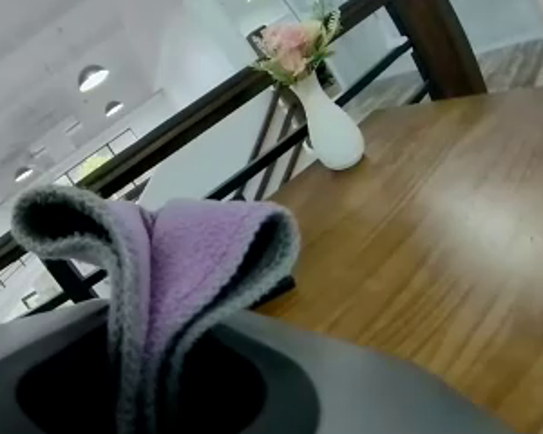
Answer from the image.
What's the camera depth reading for the point at 299,156? A rough figure will do. Reply in plain English. -> Close to 8 feet.
Say how far the point at 299,156 is from the point at 172,4. A rough figure will do. Reply in plain English. -> It's about 8 feet.
Need the farther of the point at 288,109 and the point at 319,203 from the camera. Reply in plain English. -> The point at 288,109 lies farther out.
